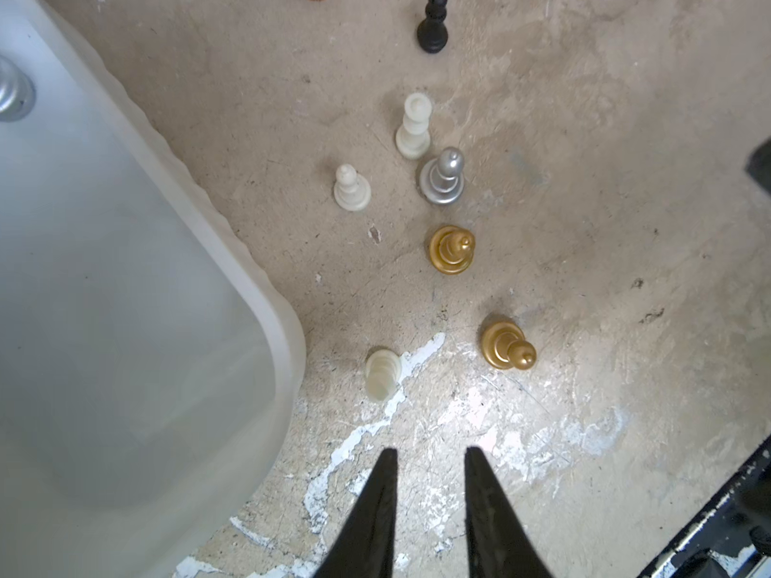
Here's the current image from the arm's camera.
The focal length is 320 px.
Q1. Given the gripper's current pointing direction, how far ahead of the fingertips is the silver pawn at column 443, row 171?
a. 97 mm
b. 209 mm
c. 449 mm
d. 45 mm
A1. a.

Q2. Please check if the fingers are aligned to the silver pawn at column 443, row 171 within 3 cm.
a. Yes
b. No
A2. b.

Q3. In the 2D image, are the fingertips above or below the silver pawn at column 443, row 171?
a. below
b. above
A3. a.

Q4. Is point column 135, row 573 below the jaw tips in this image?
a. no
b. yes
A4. b.

